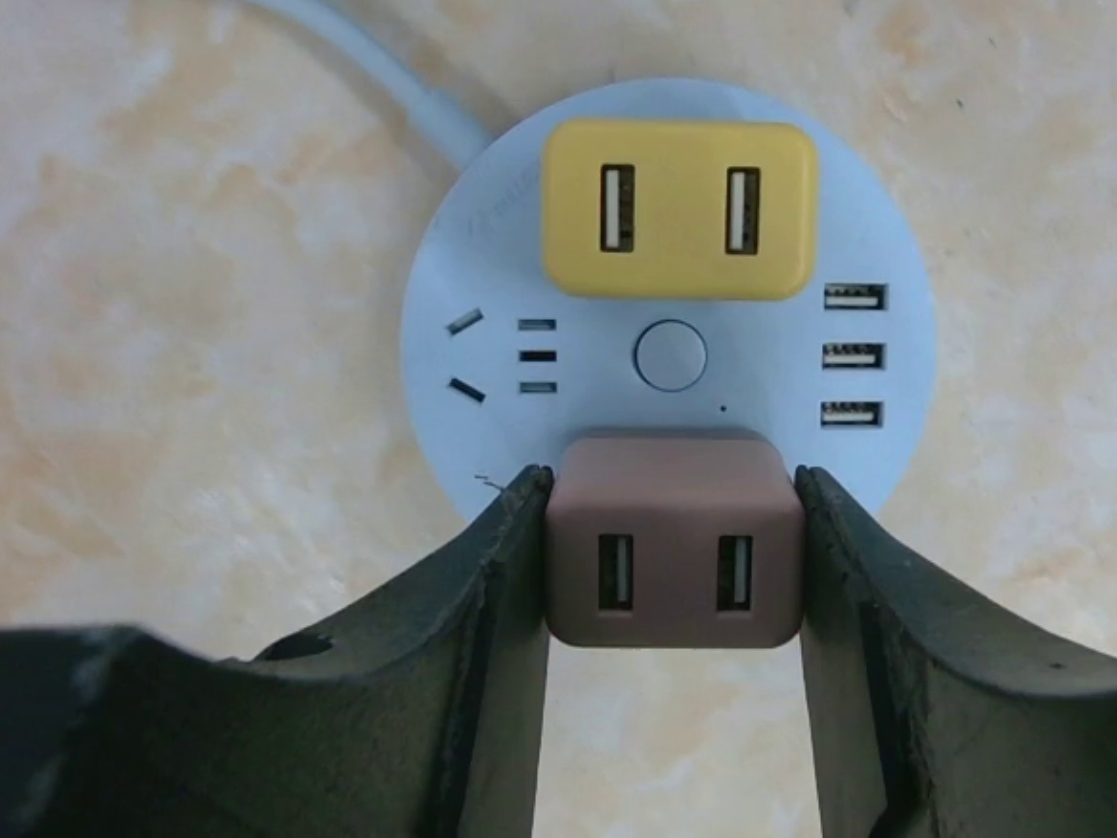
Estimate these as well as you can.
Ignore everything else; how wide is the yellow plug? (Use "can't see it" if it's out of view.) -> 25mm
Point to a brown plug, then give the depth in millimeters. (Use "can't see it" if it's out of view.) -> (674, 561), 122mm
